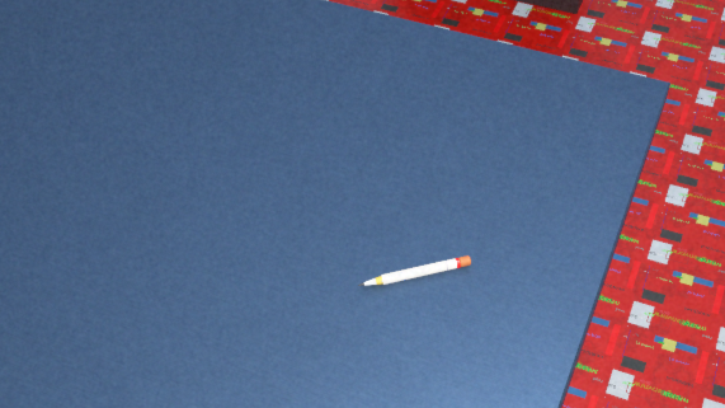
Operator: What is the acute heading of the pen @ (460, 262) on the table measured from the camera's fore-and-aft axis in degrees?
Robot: 79
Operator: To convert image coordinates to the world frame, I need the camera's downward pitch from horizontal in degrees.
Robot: 48
